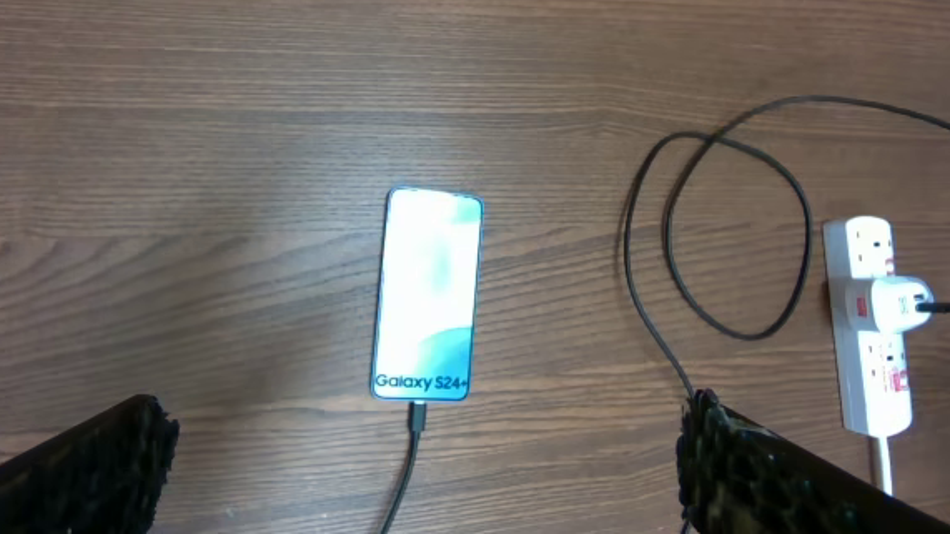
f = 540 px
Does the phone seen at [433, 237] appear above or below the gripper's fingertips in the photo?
above
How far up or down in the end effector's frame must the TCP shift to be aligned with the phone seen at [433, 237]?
down 11 centimetres
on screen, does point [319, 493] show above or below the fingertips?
below
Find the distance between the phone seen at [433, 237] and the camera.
42 centimetres
